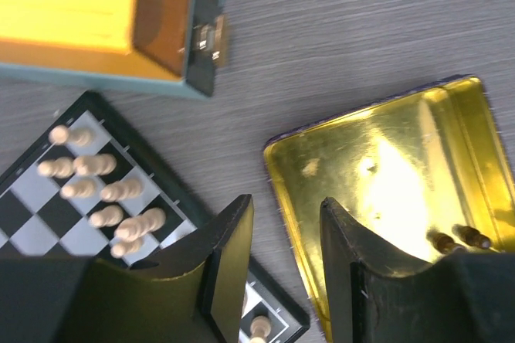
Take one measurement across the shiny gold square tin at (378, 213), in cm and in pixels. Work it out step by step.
True size ≈ 18.0 cm
Endpoints: (292, 242), (509, 170)
Size in the image = sqrt((509 - 292)^2 + (242 - 170)^2) = 229 px
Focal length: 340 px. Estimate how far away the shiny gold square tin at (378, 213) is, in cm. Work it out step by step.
Distance = focal length * true size / size in the image = 340 * 18.0 / 229 = 26.7 cm
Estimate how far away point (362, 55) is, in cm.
29.4
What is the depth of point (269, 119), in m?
0.298
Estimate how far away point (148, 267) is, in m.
0.070
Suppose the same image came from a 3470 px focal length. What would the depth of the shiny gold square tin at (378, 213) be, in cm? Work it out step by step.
Distance = focal length * true size / size in the image = 3470 * 18.0 / 229 = 272.8 cm
